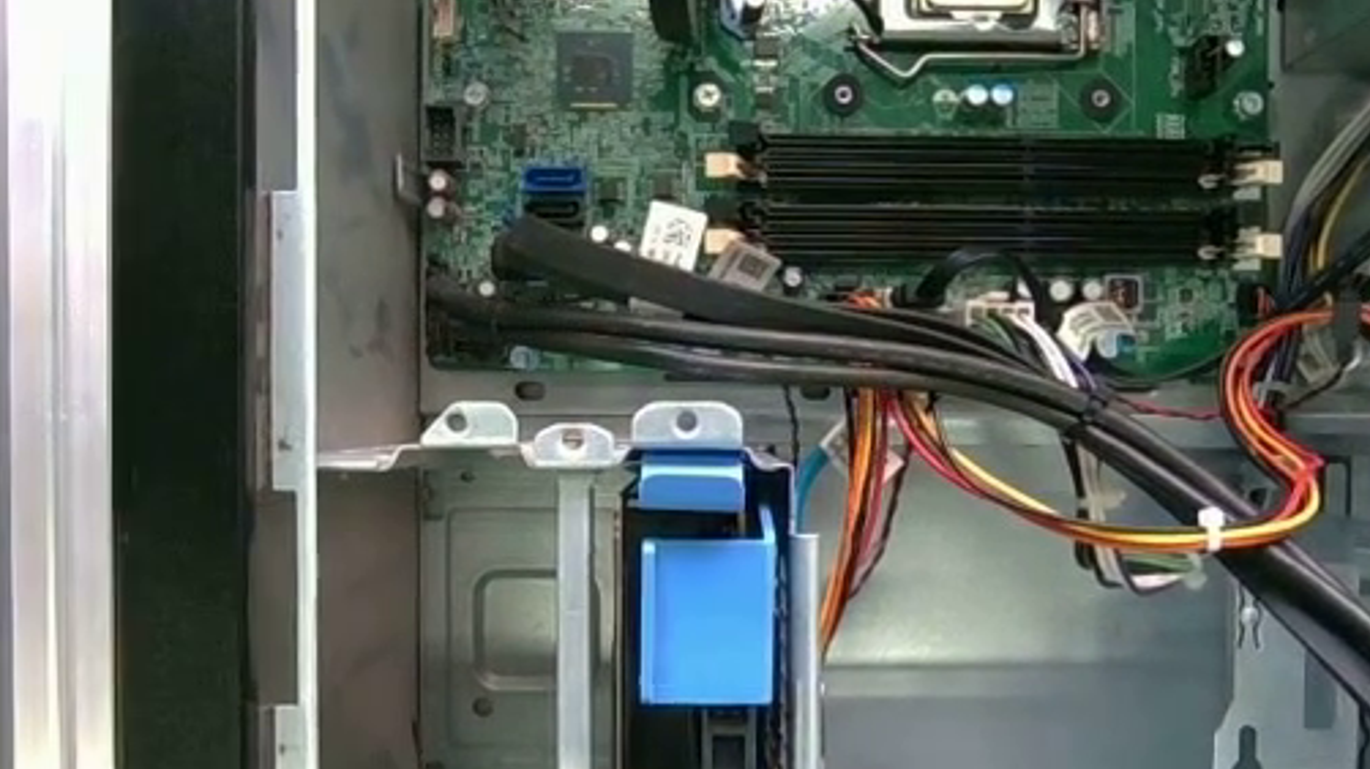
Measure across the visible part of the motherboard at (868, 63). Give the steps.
Actual size ≈ 24.5 cm
Opposite edges: (423, 56), (1267, 70)
Size in pixels = √((1267 - 423)² + (70 - 56)²) = 844 px
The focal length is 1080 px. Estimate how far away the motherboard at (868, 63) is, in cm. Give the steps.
Distance = focal length · actual size / size in pixels = 1080 · 24.5 / 844 = 31.4 cm
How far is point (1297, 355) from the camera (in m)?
0.30
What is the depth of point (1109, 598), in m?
0.33
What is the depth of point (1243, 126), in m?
0.31
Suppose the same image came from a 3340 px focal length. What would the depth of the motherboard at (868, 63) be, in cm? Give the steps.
Distance = focal length · actual size / size in pixels = 3340 · 24.5 / 844 = 97.0 cm
